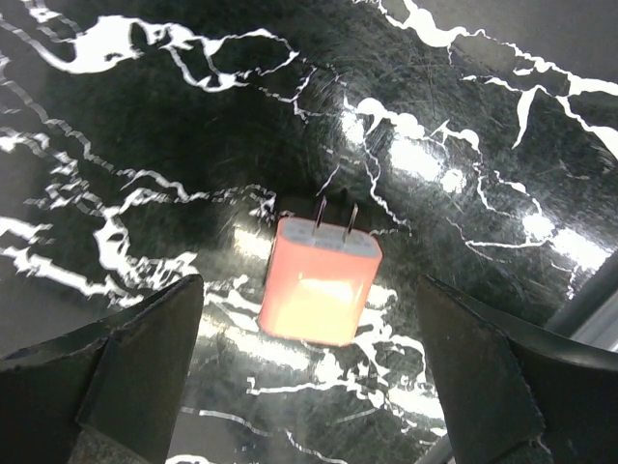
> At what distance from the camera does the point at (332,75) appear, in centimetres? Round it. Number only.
14
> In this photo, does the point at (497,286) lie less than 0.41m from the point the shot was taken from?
yes
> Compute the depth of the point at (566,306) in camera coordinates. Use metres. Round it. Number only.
0.19
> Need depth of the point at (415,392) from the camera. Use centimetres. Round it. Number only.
21
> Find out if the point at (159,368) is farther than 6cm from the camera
yes
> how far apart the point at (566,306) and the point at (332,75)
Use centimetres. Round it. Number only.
16
